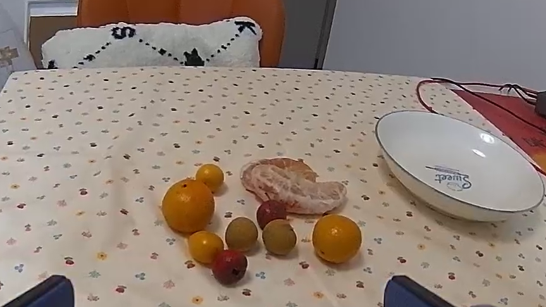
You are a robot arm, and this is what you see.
Is the small orange fruit at <337, 237> too wide to grasp if the fingers open to 20 mm? yes
Is the red fruit at <231, 263> positioned on the right or on the left of the small orange fruit at <337, 237>, as seen in the image? left
Which horizontal direction does the small orange fruit at <337, 237> take toward the white cushion at <228, 43> in this image, right or left? left
Determine whether the red fruit at <231, 263> is down or up from the white cushion at <228, 43> in the image. down
Would getting the white cushion at <228, 43> to the red fruit at <231, 263> involve moving it closer to the camera or farther from the camera? closer
